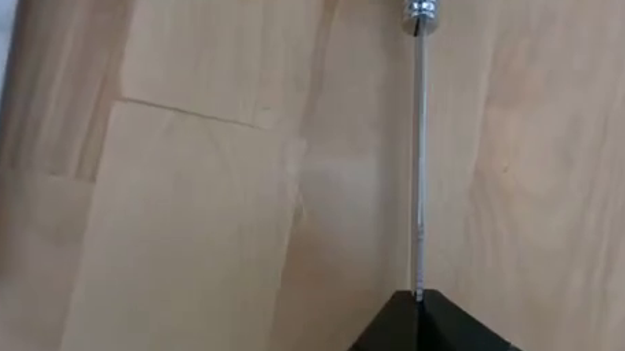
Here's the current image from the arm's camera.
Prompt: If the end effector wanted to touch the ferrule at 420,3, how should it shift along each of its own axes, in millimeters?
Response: right by 2 mm / up by 70 mm / forward by 30 mm

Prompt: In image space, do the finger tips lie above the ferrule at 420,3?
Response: no

